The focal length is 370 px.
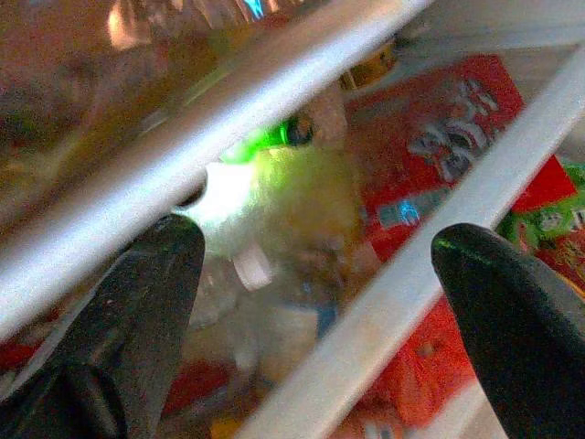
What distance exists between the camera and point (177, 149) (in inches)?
3.81

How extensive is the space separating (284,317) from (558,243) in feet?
0.914

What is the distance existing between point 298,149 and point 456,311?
0.337 meters

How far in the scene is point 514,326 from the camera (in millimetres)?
69

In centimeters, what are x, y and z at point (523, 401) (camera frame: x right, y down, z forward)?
(4.2, 3.4, 6.8)

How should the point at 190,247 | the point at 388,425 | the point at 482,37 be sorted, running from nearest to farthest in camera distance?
the point at 190,247, the point at 388,425, the point at 482,37

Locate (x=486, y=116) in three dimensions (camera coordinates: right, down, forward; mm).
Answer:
(186, -99, 362)

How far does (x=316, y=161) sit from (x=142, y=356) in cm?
35.0

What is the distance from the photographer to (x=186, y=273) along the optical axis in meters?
0.083

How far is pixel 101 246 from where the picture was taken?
0.299ft

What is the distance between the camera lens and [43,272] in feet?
0.277

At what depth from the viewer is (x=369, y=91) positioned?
1.433 feet

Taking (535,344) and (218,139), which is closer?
(535,344)

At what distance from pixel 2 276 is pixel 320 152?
0.344 m

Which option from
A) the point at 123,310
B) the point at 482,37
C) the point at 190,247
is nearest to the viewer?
the point at 123,310

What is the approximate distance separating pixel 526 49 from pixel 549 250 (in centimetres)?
19.8

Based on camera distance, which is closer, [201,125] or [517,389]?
[517,389]

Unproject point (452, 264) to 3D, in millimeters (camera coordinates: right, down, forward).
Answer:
(39, 12, 92)

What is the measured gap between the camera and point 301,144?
1.220ft

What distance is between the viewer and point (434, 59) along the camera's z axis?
0.434m

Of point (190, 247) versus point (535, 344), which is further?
point (190, 247)

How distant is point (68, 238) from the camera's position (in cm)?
8.6
